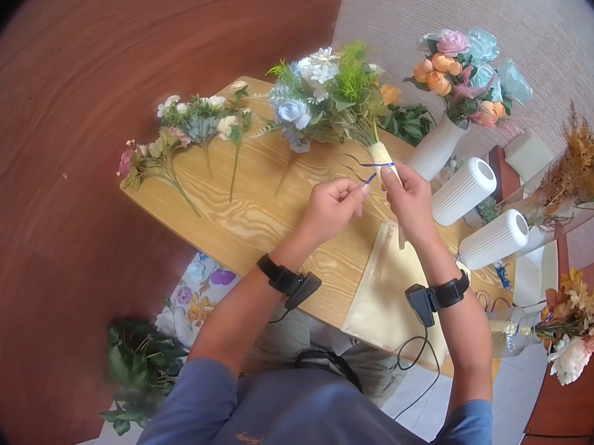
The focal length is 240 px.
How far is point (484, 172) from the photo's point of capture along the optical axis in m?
0.395

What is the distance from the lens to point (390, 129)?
1214 millimetres

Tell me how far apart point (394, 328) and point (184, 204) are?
54.9 centimetres

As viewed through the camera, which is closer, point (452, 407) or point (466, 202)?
point (452, 407)

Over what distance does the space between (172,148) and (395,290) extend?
2.110 ft

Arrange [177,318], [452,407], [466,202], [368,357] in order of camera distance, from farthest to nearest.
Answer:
[177,318]
[368,357]
[466,202]
[452,407]

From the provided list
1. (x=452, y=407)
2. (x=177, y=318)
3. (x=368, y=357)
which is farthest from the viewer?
(x=177, y=318)

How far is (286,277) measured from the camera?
34.8 cm

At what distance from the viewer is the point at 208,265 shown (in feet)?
3.782

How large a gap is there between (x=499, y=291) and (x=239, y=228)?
747 millimetres

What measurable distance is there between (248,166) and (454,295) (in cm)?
52.2

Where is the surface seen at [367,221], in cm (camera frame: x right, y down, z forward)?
(16.3, -0.4, 53.3)

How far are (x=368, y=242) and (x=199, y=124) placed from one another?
20.93 inches

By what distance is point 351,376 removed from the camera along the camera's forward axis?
49.8cm

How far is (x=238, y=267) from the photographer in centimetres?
46.2

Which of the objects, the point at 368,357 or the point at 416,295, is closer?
the point at 416,295

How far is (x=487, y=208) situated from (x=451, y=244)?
5.99 inches

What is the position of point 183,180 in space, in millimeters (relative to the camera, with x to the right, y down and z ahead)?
(-287, -107, 544)

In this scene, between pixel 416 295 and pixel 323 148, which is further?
pixel 323 148

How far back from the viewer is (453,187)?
47.3 centimetres

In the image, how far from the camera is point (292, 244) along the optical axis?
0.353 metres

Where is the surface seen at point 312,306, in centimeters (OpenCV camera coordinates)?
(2.9, 16.4, 44.1)

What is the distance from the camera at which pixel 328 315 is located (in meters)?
0.439
